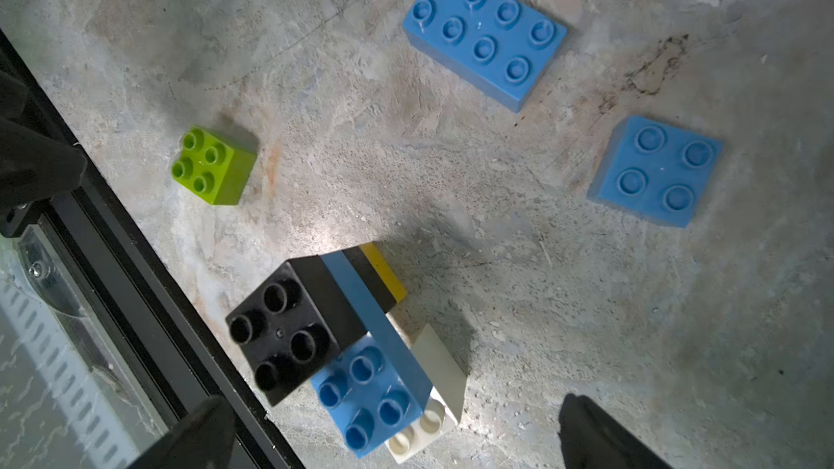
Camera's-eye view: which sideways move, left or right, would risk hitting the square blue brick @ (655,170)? Right.
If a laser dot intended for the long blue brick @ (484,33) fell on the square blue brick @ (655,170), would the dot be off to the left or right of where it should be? Right.
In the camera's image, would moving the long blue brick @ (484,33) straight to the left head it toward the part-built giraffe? Yes.
